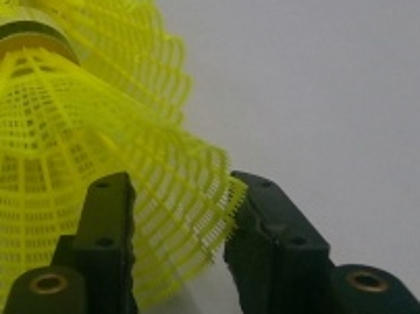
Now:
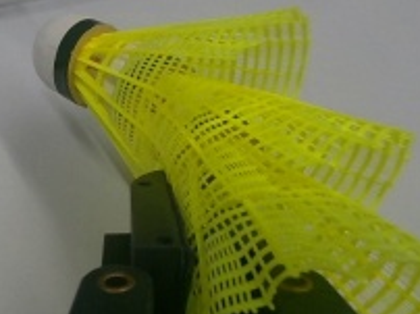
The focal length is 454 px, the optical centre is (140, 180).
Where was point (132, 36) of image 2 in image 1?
out of view
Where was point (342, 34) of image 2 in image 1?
out of view
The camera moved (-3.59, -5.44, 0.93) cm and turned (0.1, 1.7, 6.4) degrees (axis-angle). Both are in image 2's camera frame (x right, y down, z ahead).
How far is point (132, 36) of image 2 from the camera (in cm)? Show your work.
Same point in image 1: out of view, so can't triangulate
Estimated depth ≈ 12.5 cm
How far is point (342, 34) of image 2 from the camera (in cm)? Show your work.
Same point in image 1: out of view, so can't triangulate
Estimated depth ≈ 24.2 cm
